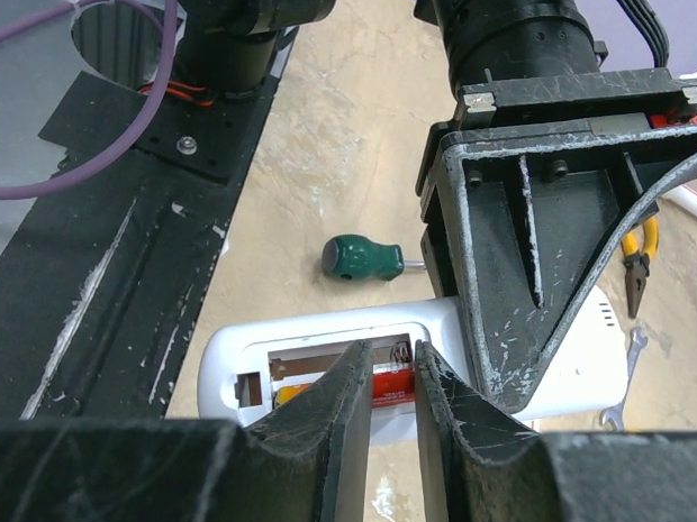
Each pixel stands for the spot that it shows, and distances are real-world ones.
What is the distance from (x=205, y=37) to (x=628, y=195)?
29.6 centimetres

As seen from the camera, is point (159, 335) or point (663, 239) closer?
point (159, 335)

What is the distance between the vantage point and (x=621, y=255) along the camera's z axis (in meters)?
0.521

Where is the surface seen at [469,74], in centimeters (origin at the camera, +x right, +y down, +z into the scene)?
(4.7, -7.3, 18.7)

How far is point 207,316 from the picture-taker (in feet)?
1.033

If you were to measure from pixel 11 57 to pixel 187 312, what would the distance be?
0.682 ft

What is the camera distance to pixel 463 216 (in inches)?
5.67

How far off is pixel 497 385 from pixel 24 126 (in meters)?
0.331

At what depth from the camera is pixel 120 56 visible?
378mm

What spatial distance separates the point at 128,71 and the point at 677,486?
42.0 centimetres

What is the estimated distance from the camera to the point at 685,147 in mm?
152

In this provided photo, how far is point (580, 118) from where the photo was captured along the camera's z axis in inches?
6.28

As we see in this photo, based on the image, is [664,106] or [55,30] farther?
[55,30]

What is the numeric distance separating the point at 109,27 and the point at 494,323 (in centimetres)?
38.1

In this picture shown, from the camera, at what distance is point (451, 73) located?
0.200m

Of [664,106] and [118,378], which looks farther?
[118,378]

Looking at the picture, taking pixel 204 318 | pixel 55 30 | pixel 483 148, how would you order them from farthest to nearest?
1. pixel 55 30
2. pixel 204 318
3. pixel 483 148

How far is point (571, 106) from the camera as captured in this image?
0.502 ft

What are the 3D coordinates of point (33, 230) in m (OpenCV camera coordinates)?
(-0.181, -0.017, 0.299)

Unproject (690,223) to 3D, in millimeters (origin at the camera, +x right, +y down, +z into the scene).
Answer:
(469, -51, 622)

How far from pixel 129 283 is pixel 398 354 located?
21.3 centimetres

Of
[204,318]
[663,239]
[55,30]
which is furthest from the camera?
[663,239]

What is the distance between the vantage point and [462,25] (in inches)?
7.55
